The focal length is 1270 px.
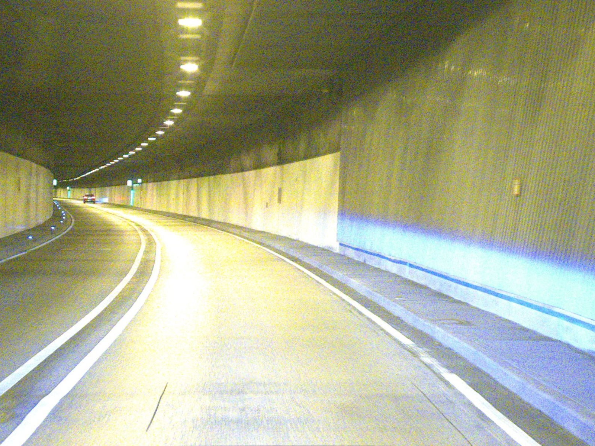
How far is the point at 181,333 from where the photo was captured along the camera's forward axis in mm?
14496

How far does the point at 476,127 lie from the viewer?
17501mm

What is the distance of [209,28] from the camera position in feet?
81.3

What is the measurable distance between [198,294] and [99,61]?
12603 mm

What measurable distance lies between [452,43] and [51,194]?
4175 centimetres

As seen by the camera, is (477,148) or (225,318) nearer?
(225,318)

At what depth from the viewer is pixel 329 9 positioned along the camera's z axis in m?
22.1

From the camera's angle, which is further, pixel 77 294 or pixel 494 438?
pixel 77 294

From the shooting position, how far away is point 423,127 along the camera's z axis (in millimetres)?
22401

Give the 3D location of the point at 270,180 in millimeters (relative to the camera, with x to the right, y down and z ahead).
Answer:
(-1141, -1834, 54747)

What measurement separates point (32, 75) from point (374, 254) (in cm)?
1316

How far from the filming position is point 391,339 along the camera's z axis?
13.9m

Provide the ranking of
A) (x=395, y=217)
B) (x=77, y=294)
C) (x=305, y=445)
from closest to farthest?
(x=305, y=445) → (x=77, y=294) → (x=395, y=217)

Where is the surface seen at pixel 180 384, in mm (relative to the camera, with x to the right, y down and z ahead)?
(-954, 1307, 10396)

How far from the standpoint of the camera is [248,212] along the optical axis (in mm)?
63014

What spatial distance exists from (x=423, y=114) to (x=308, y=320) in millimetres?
7322

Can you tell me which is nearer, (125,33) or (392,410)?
(392,410)

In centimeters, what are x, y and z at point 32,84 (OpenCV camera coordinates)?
(-823, -428, 3951)

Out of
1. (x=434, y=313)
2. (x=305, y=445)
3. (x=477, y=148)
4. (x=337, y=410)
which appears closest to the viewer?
(x=305, y=445)

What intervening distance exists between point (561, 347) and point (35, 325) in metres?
6.35

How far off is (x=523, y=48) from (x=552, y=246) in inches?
112

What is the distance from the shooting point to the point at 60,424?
8.46 meters

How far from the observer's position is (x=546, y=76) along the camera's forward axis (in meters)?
13.7
